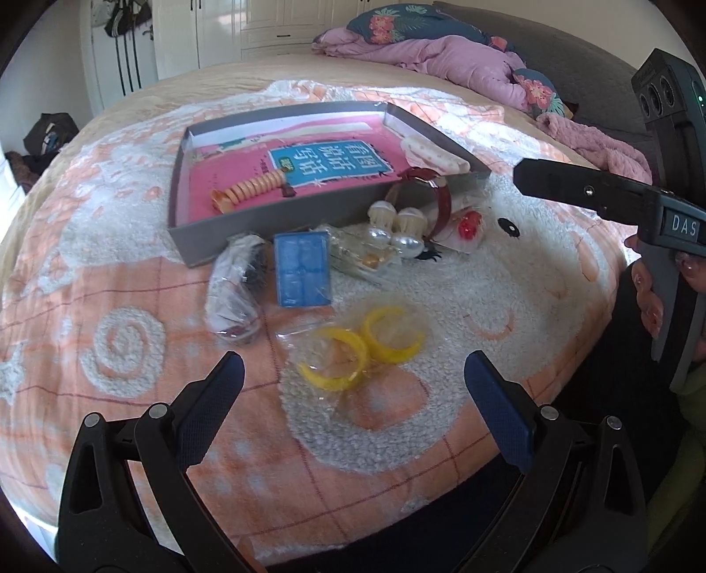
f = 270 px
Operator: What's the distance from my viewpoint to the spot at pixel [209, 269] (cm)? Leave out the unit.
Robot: 17.7
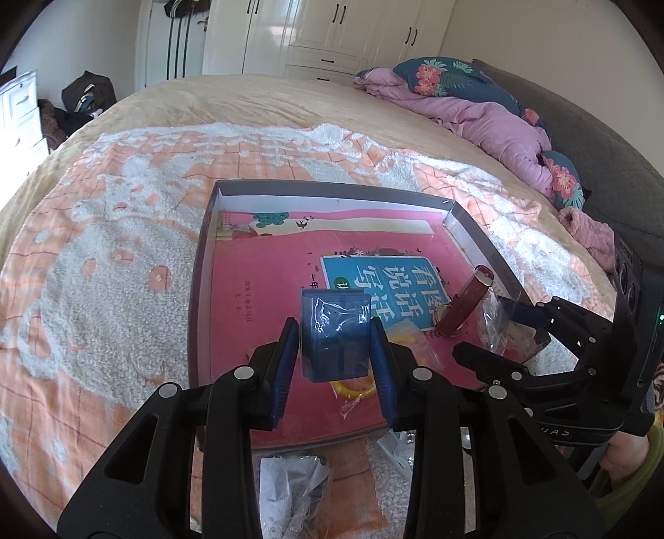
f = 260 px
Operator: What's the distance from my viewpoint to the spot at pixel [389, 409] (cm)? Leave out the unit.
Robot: 7.0
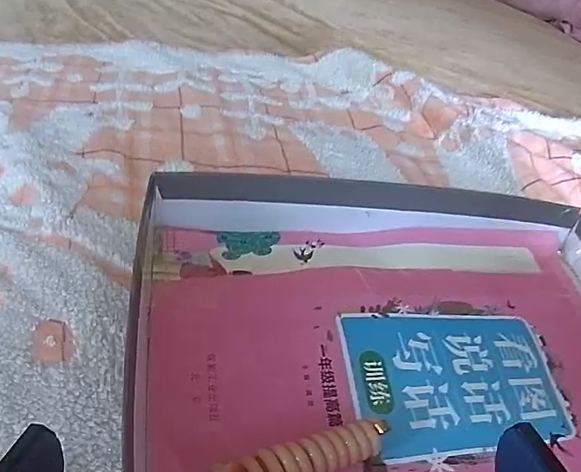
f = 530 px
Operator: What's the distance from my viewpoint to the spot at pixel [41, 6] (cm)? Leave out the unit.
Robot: 64.0
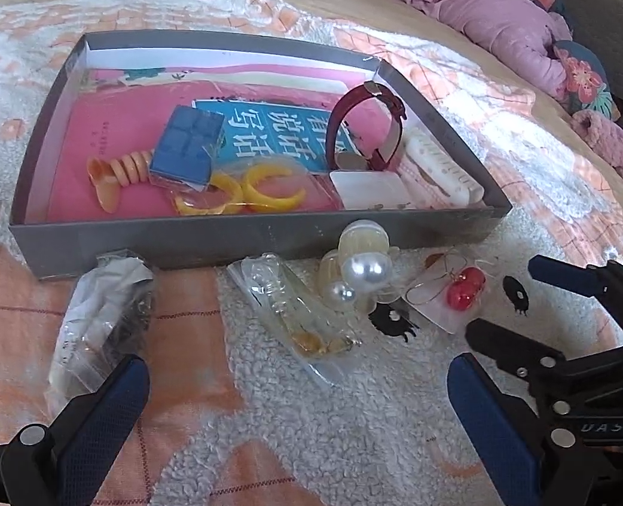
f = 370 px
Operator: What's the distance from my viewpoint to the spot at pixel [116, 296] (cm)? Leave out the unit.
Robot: 12.5
